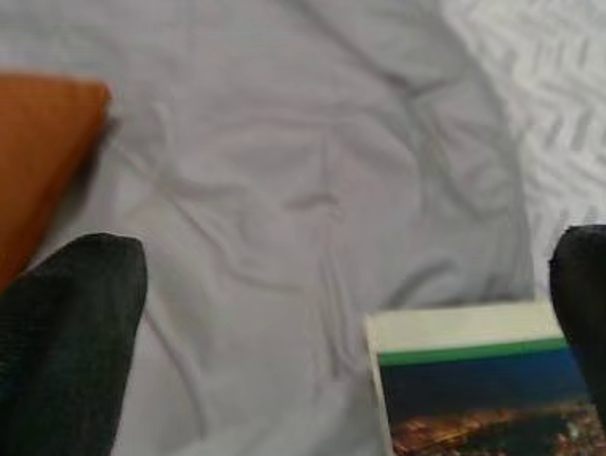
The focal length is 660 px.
The camera is separated from point (595,309) by 8.7 centimetres.
Of the two, point (69,209) and point (8,39), the farther is point (8,39).
The scene depth at point (510,365) is 27.2 centimetres.
Point (58,114) has a depth from the camera of 35.0 centimetres.
